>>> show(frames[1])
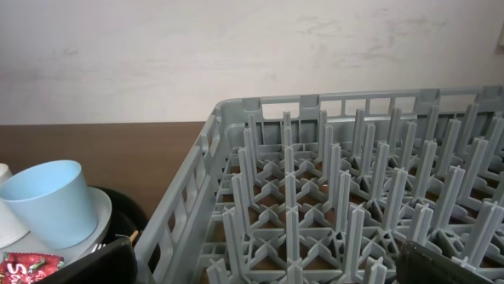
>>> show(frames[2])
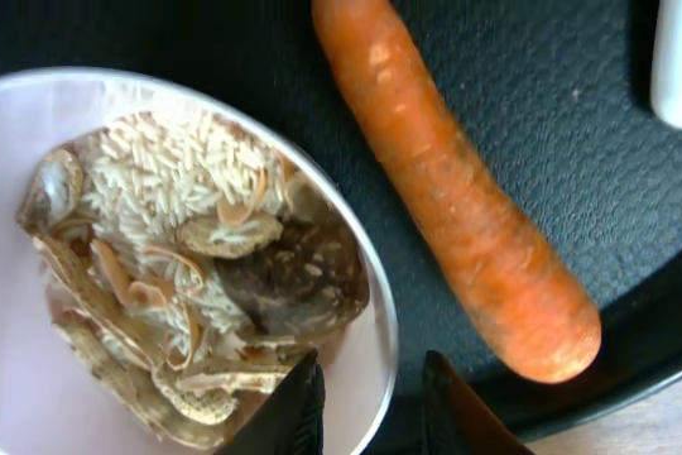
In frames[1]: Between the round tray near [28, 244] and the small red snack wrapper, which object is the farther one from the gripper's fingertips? The round tray.
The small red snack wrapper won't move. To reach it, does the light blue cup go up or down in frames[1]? Down.
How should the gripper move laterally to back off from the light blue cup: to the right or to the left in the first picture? Right.
